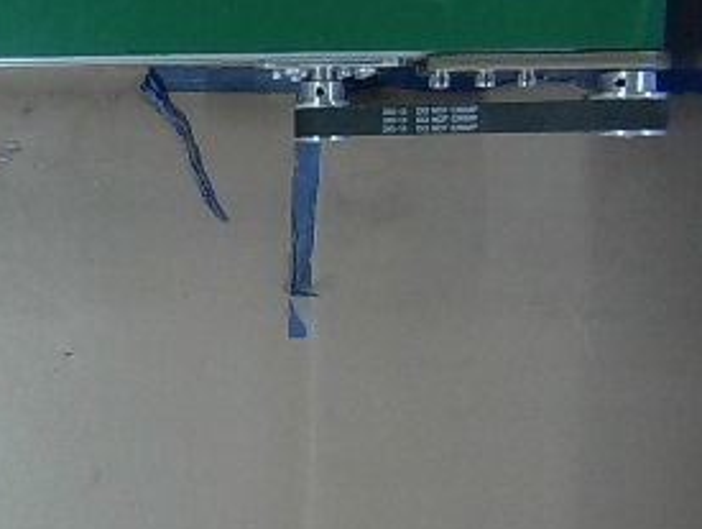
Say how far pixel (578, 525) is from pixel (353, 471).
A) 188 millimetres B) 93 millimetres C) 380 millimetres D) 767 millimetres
B) 93 millimetres
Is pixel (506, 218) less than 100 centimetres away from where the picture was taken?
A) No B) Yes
B) Yes
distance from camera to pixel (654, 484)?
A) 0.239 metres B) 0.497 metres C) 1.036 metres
B) 0.497 metres
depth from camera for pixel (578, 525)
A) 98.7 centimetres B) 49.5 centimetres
B) 49.5 centimetres
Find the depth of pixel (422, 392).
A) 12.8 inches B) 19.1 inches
B) 19.1 inches
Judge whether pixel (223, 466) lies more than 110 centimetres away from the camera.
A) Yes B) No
B) No
